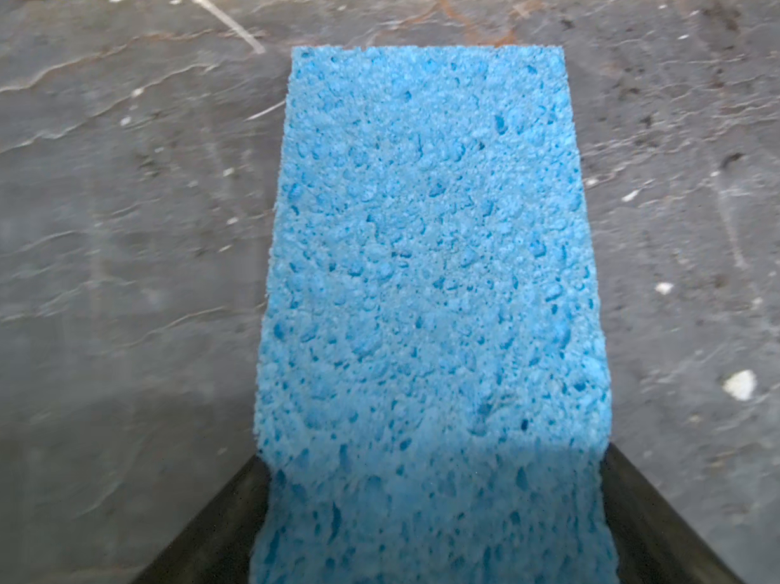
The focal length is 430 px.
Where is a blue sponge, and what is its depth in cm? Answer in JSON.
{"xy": [434, 400], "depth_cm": 8.9}
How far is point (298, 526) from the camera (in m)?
0.081
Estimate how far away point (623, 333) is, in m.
0.109
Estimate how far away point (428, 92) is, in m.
0.114
